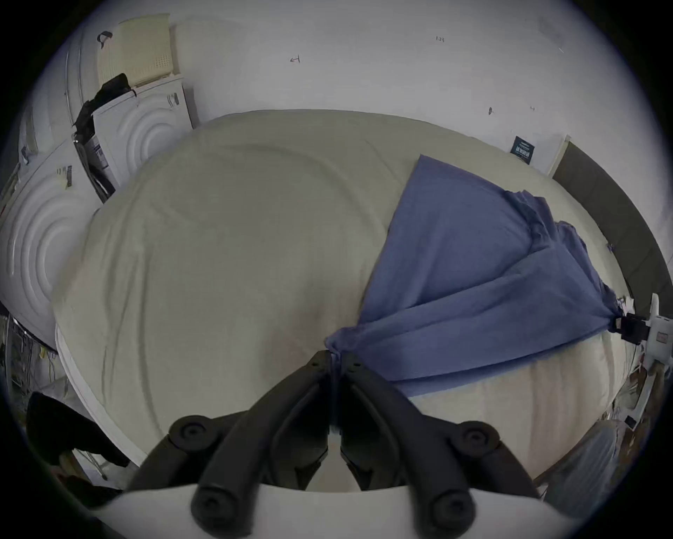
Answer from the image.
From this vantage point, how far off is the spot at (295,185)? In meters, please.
Approx. 0.267 meters
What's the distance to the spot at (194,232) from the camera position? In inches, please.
Approx. 8.6 inches
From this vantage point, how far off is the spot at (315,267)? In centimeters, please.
Approx. 19.0 centimeters
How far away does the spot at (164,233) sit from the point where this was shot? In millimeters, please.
Approx. 217 millimeters
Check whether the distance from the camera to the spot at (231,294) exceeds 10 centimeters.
Yep
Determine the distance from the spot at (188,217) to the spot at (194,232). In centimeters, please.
Approx. 4.6 centimeters
